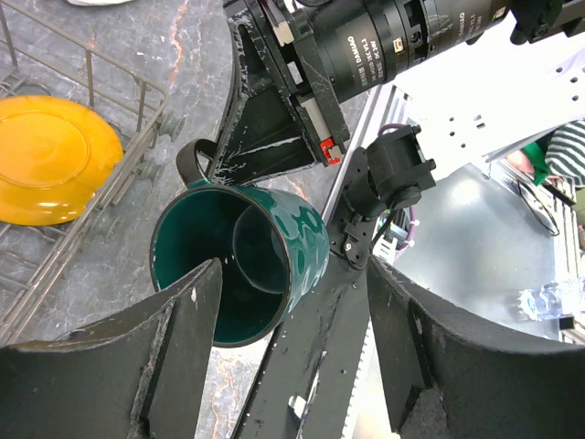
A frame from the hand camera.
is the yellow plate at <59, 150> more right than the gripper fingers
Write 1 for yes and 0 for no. 0
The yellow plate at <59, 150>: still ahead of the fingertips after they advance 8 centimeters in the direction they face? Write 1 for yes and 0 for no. 1
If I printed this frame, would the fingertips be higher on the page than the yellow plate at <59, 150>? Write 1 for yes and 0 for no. 0
